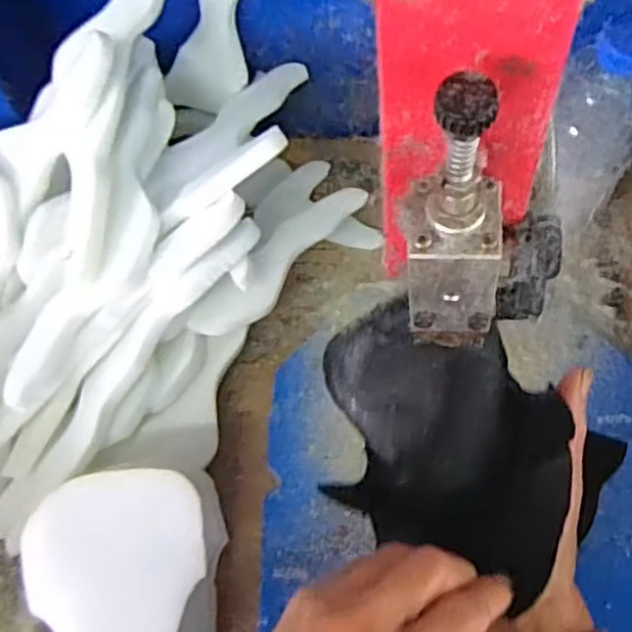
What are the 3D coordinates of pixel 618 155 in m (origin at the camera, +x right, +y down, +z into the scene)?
(0.231, -0.121, 0.531)

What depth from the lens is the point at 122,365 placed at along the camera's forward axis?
0.528m

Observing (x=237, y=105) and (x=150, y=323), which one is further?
(x=237, y=105)

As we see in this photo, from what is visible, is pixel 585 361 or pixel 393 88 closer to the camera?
pixel 393 88

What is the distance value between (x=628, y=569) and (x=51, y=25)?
1.975 ft

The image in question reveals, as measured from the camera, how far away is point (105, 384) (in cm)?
52.9

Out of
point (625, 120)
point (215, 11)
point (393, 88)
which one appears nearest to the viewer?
point (393, 88)

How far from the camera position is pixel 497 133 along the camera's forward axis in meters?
0.249

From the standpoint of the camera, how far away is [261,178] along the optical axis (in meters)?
0.647

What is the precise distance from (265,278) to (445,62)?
34.9 centimetres

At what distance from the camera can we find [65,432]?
527mm

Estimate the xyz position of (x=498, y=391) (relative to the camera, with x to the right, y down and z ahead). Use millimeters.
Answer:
(98, 40, 365)

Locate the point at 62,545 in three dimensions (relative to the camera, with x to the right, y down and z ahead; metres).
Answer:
(-0.153, 0.140, 0.431)

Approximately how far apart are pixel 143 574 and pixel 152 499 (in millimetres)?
45

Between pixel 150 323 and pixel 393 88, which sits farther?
pixel 150 323

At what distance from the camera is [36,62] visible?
1.901ft

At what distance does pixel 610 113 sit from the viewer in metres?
0.505

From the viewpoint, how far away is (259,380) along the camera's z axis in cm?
58.8

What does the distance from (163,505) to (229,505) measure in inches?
4.21

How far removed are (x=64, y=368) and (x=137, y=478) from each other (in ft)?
0.397

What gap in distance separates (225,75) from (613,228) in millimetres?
354

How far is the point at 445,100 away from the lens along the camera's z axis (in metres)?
0.211

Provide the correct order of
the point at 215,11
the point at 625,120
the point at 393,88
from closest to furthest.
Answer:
1. the point at 393,88
2. the point at 625,120
3. the point at 215,11
